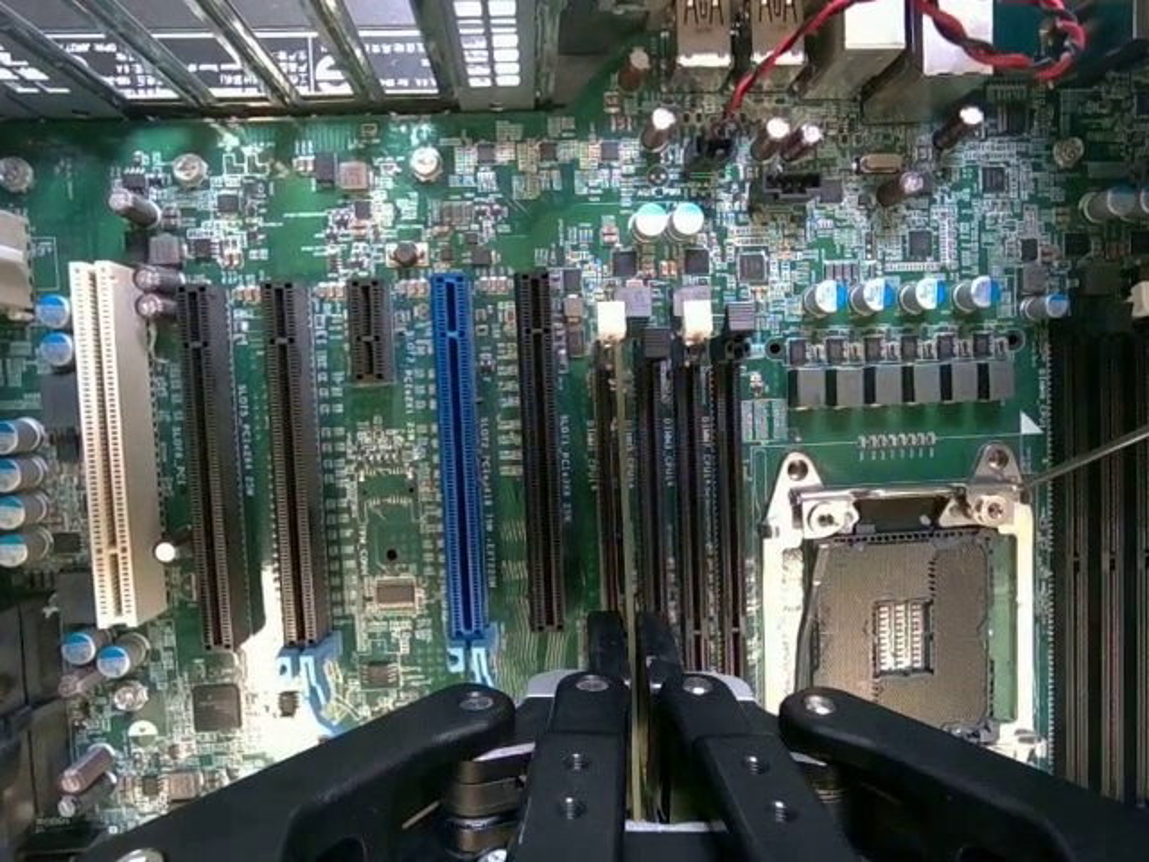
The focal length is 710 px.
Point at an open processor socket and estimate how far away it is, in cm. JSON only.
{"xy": [900, 620], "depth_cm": 19.2}
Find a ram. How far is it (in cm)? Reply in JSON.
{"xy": [622, 485], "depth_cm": 18.4}
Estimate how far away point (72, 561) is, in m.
0.18
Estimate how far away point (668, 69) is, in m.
0.18
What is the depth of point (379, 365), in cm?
17.5
